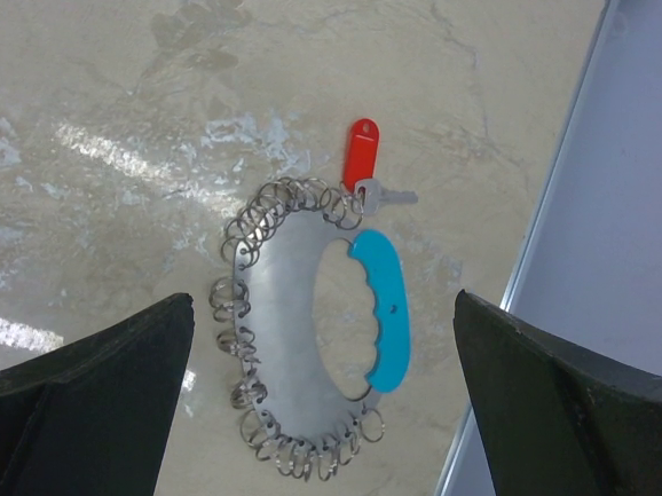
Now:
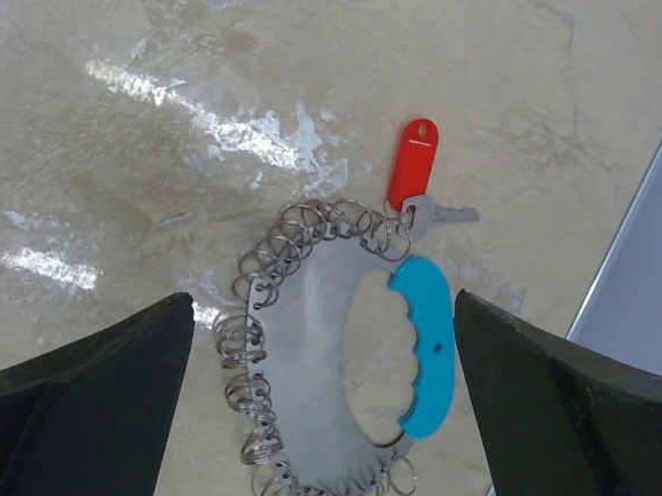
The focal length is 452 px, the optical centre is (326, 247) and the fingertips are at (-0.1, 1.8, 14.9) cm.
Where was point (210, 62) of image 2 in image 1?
[202, 74]
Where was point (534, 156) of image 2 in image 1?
[456, 152]
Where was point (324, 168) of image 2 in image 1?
[291, 157]
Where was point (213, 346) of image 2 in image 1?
[206, 300]
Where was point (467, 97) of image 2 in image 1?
[399, 105]
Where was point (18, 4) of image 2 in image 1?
[62, 30]
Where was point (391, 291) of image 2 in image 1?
[350, 258]
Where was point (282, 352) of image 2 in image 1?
[263, 308]
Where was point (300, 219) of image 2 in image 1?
[274, 196]
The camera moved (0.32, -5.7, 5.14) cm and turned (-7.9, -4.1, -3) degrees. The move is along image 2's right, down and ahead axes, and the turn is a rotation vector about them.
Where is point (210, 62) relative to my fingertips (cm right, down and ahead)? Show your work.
Same point in image 1: (202, 74)
Lens distortion: small
Without the rotation = (202, 74) rotated by (7.9, 4.1, 3) degrees = (240, -4)
Shift in y = -4 - 62 = -66 px
Pixels from centre = -4 - 247 = -251 px
Depth = (focal length × move down - pixels from centre × move ahead) / shift = (452 × (-5.7) - (-251) × 5.14) / (-66) = (-2576.4 - (-1290.14)) / (-66) = -1286.26 / (-66) = 19.5 cm
Right of the camera ≈ -5.1 cm
Down from the camera ≈ -8.1 cm
From the fingertips = (right, down, depth) - fingertips = (-5.1, -8.1, 19.5) - (-0.1, 1.8, 14.9) = (-5.0, -9.9, 4.6) cm
Between the fingers? no
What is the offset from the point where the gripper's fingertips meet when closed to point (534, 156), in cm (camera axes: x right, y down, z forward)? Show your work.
Same point in image 1: (456, 152)
Lens distortion: small
Without the rotation = (456, 152) rotated by (7.9, 4.1, 3) degrees = (505, 90)
Shift in y = 90 - 156 = -66 px
Pixels from centre = 90 - 247 = -157 px
Depth = (focal length × move down - pixels from centre × move ahead) / shift = (452 × (-5.7) - (-157) × 5.14) / (-66) = (-2576.4 - (-806.98)) / (-66) = -1769.42 / (-66) = 26.8 cm
Right of the camera = (x - centre x) × depth / focal length = (534 - 326) × 26.8 / 452 = 12.3 cm
Down from the camera = (y - centre y) × depth / focal length = (156 - 247) × 26.8 / 452 = -5.4 cm
From the fingertips = (right, down, depth) - fingertips = (12.3, -5.4, 26.8) - (-0.1, 1.8, 14.9) = (12.4, -7.2, 11.9) cm
Between the fingers? no
